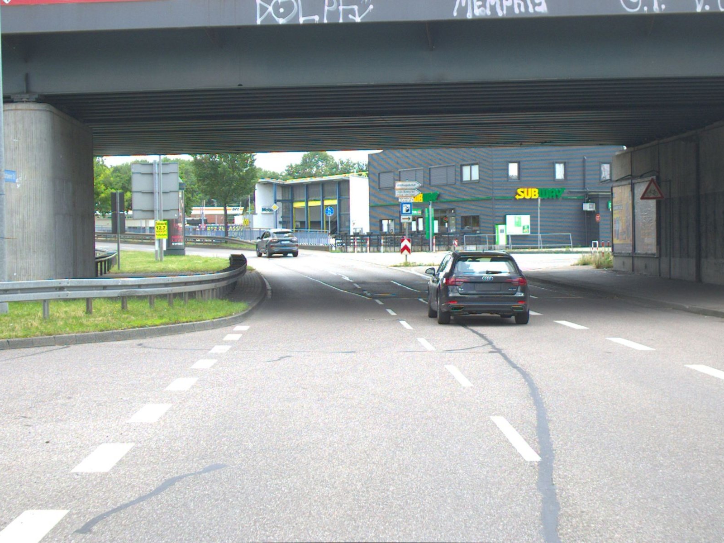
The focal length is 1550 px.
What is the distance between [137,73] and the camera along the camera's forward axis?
37244mm

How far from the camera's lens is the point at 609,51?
118 ft

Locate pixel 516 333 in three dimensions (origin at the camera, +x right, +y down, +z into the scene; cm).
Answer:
(279, 112, 2811)

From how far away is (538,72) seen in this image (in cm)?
3618

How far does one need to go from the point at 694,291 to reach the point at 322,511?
37.2 m

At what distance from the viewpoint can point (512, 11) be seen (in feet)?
112

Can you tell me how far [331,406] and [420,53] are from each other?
2227 centimetres

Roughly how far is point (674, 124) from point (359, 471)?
40931mm

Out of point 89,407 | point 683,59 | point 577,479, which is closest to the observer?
point 577,479

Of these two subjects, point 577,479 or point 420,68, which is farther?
point 420,68

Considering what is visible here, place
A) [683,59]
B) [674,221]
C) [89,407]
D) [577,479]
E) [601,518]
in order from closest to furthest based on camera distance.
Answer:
1. [601,518]
2. [577,479]
3. [89,407]
4. [683,59]
5. [674,221]

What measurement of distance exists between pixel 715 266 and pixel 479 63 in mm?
15336

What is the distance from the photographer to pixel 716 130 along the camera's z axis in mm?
49648

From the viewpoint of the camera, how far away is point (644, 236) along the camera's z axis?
192 ft

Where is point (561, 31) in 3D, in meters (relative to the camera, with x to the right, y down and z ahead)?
(4.65, -5.54, 36.05)

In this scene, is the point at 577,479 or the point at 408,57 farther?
the point at 408,57

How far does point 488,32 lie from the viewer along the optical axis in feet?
119

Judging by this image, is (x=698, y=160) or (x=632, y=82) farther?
(x=698, y=160)

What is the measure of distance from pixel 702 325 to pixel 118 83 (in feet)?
50.0

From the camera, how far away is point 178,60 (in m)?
37.1

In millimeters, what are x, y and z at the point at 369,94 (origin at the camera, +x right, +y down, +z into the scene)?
(193, -4353, 38466)

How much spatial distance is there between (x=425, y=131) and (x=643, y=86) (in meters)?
14.0

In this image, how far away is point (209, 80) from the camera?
37.0 m
